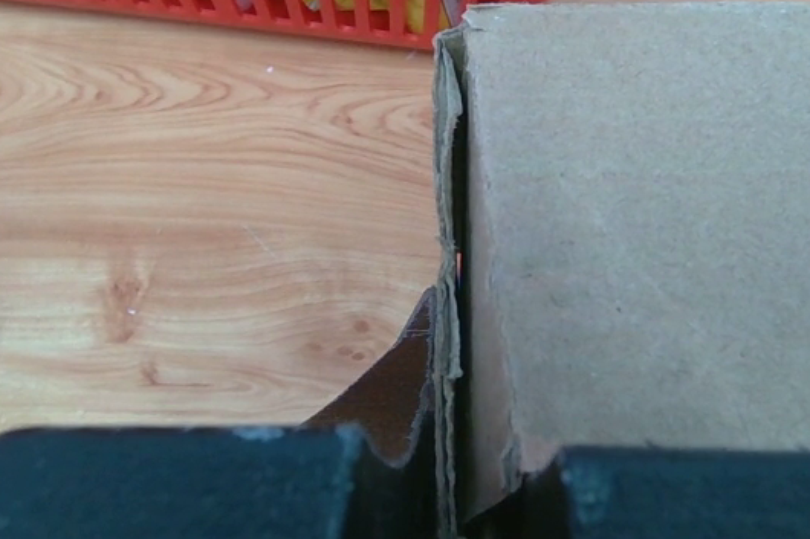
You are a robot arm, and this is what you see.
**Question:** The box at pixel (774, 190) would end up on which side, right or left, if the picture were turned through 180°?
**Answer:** Left

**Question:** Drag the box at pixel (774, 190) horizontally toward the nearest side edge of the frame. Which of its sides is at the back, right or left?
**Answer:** Left

